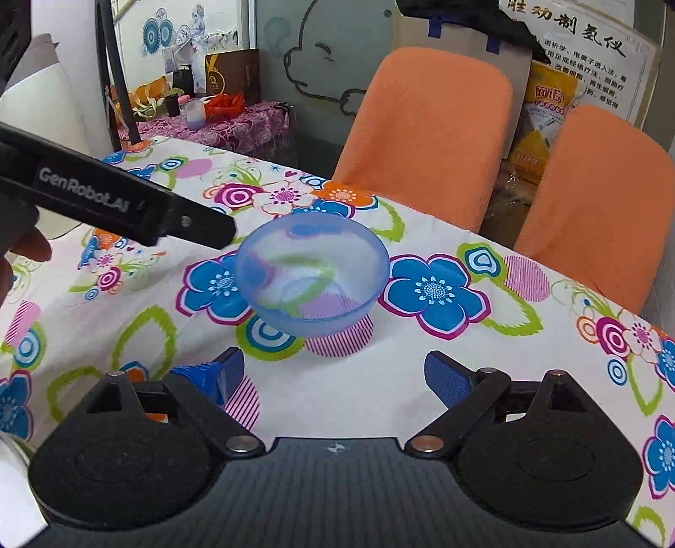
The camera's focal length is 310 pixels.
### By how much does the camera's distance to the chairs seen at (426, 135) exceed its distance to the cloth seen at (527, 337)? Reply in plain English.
The chairs seen at (426, 135) sits deeper in the scene than the cloth seen at (527, 337), by 42.5 cm.

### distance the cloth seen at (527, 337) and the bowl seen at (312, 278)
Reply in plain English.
The vector from the cloth seen at (527, 337) to the bowl seen at (312, 278) has a length of 17.8 cm.

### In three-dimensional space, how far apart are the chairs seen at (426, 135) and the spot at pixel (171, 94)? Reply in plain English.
Going straight from the chairs seen at (426, 135) to the spot at pixel (171, 94) covers 157.2 cm.

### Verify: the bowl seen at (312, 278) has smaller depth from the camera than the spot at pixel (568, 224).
yes

